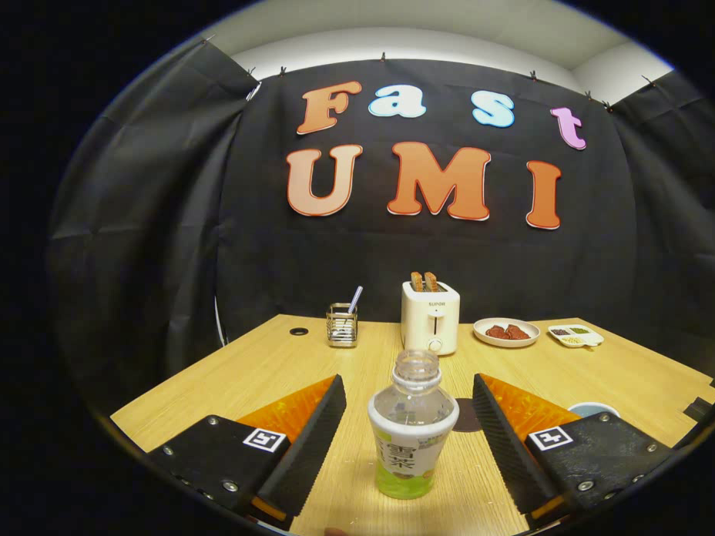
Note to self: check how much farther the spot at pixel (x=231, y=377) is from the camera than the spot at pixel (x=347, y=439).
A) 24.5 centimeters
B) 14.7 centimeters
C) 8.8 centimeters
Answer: B) 14.7 centimeters
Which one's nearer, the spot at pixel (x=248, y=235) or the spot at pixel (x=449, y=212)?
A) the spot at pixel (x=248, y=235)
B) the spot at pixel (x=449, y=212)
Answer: B) the spot at pixel (x=449, y=212)
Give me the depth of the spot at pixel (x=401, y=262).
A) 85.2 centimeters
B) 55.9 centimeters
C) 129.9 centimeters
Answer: A) 85.2 centimeters
